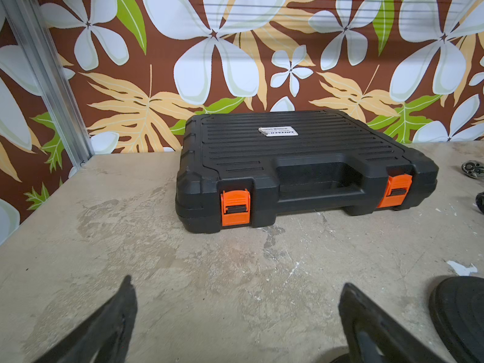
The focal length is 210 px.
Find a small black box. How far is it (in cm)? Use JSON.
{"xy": [337, 165], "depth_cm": 29.8}
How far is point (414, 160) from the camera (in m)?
0.28
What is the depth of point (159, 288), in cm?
21.9
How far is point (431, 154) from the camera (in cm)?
48.0
